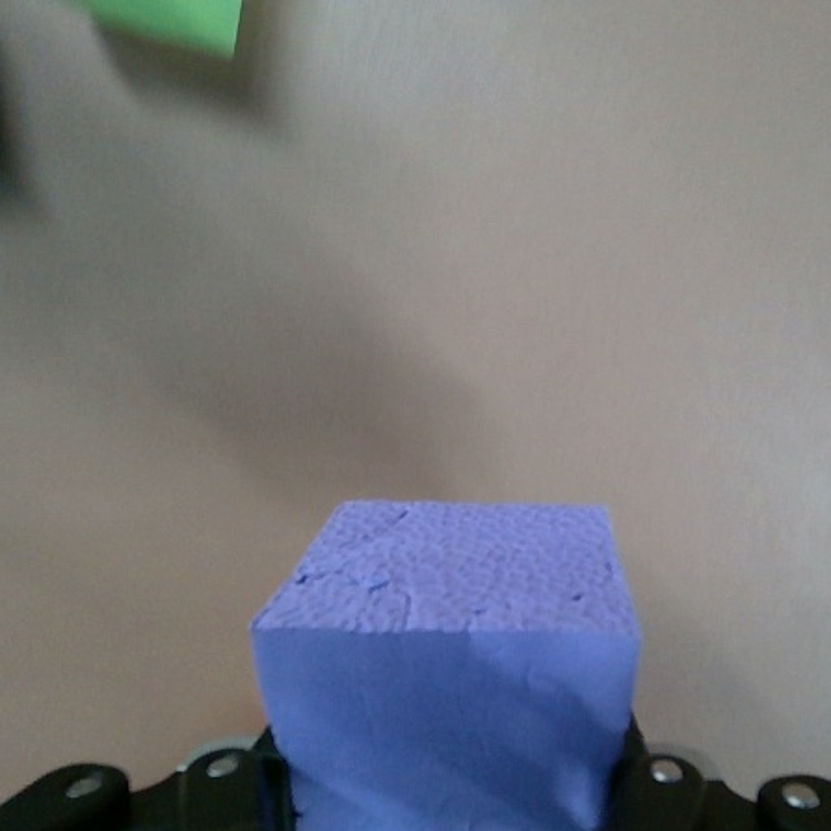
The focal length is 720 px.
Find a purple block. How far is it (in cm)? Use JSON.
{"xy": [448, 649], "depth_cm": 11.1}
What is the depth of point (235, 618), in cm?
31.8
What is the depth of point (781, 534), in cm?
29.3
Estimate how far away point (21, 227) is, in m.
0.294
